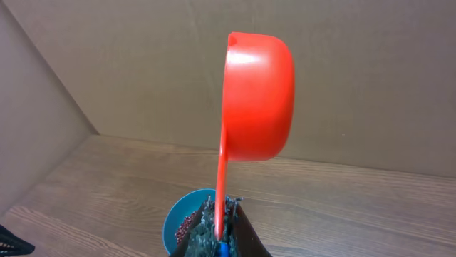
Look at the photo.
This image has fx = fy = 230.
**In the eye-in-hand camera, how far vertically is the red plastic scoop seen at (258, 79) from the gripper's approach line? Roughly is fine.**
Up by 2 inches

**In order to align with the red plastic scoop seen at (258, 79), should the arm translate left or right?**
Right

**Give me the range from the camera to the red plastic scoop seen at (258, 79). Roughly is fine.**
About 4 inches

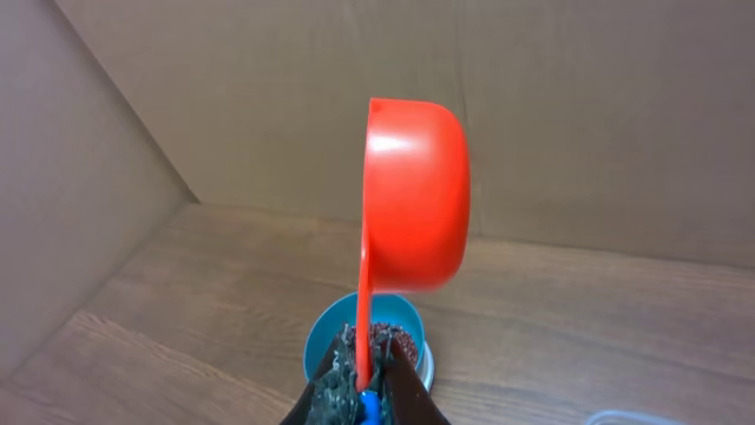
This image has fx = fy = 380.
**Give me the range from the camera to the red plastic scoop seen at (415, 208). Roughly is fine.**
About 3 inches

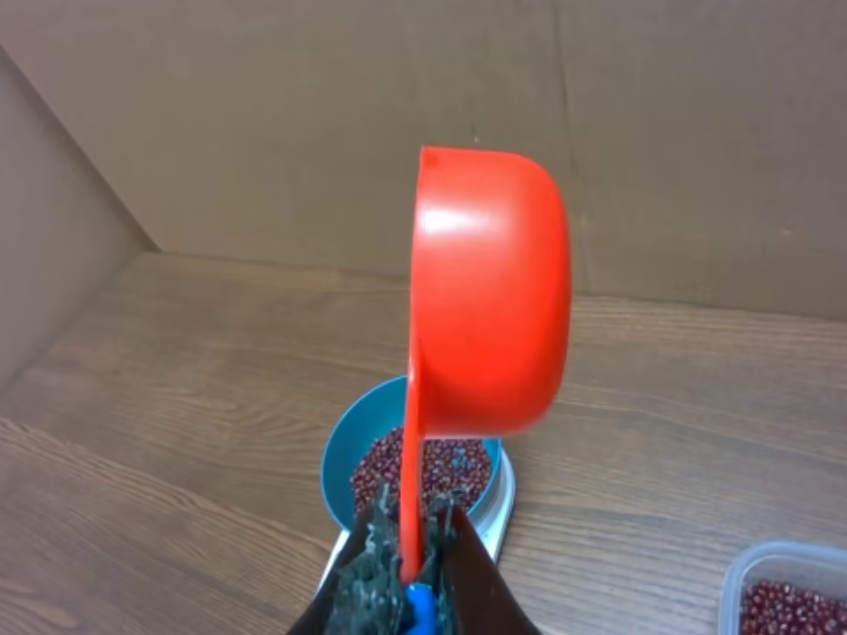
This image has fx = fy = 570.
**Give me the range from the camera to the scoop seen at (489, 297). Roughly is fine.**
About 3 inches

